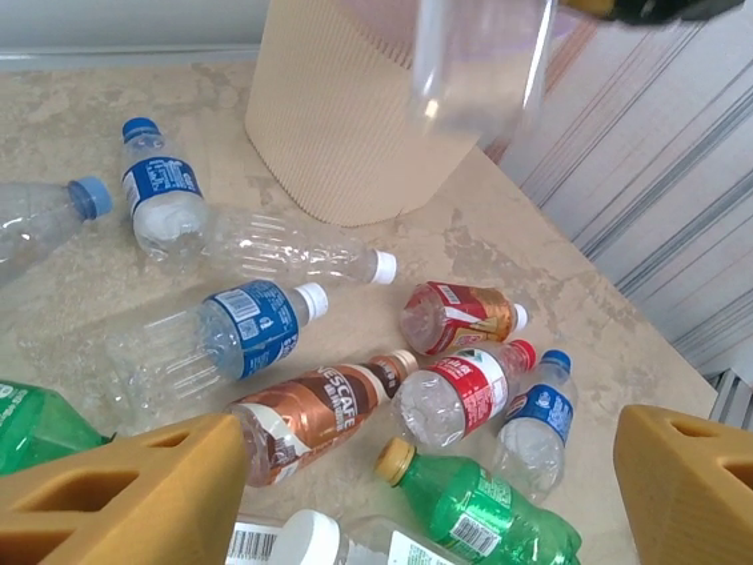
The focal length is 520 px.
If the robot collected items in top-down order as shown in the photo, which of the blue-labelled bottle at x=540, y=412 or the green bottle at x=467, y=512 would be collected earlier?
The blue-labelled bottle.

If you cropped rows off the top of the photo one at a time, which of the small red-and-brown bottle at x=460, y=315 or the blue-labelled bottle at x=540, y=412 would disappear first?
The small red-and-brown bottle.

